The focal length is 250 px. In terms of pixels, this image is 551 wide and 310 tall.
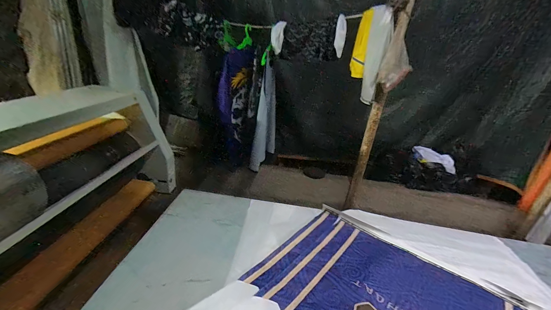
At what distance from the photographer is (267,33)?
1.410m

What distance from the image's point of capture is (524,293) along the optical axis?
0.885 m

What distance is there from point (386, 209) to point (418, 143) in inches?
23.91

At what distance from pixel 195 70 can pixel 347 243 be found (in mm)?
1287

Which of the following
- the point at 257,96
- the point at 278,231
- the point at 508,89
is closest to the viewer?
the point at 278,231

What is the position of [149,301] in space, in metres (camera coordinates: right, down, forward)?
(-0.356, 0.416, 0.720)

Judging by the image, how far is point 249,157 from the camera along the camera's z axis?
1.639 metres

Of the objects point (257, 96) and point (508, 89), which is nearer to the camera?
point (257, 96)

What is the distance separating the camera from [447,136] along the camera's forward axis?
1892 millimetres

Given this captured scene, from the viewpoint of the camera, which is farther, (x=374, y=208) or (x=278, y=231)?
(x=374, y=208)

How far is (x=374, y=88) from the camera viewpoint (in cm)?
134.8

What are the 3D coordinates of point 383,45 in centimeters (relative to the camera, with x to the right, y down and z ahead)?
(54.5, -55.1, 127.3)

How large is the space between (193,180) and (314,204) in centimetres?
83.9

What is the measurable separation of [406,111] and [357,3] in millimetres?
977

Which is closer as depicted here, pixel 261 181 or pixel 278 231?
pixel 278 231

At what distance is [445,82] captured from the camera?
5.951ft

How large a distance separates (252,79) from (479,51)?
152.8 cm

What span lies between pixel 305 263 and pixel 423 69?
1.649m

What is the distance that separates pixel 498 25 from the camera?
160.1 cm

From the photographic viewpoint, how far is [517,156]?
1.714 m

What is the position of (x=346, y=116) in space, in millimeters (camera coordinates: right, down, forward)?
(440, -238, 1577)

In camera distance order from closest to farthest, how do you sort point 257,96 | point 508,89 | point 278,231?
point 278,231 → point 257,96 → point 508,89

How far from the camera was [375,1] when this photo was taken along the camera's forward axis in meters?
1.251
